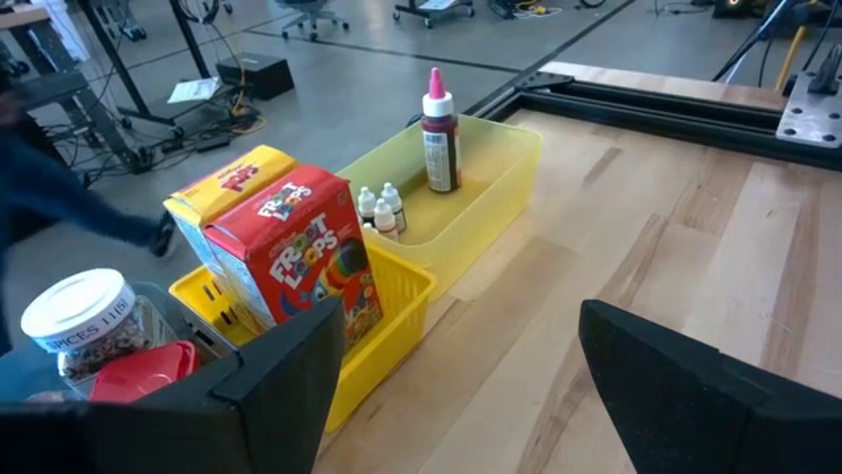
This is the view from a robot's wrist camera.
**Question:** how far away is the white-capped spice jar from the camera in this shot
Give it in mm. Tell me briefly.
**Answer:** Close to 198 mm.

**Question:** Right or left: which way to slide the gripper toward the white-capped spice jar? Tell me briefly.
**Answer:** Confirmed: left.

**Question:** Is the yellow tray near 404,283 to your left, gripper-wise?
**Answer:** yes

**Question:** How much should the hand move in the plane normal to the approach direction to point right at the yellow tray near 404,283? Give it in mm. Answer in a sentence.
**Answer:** Move the gripper 24 mm left and 69 mm down.

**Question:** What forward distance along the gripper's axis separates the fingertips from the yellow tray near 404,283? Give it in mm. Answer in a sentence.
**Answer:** It's 163 mm.

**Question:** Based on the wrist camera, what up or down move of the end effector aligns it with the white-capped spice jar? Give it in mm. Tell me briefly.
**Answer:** Roughly 48 mm down.

